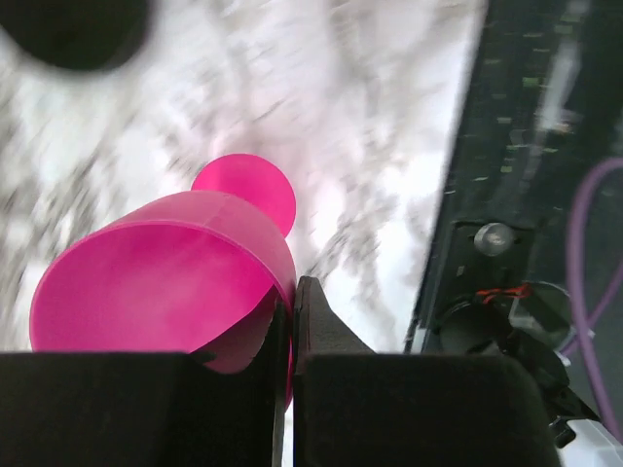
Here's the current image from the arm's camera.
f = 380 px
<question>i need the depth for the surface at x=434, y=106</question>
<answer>29.1 cm</answer>
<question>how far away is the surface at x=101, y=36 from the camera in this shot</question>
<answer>25.6 cm</answer>
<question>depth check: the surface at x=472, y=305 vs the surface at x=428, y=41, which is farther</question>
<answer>The surface at x=472, y=305</answer>
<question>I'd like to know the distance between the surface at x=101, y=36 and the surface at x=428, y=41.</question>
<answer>22.8 cm</answer>
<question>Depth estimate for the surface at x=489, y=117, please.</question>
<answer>29.4 cm</answer>
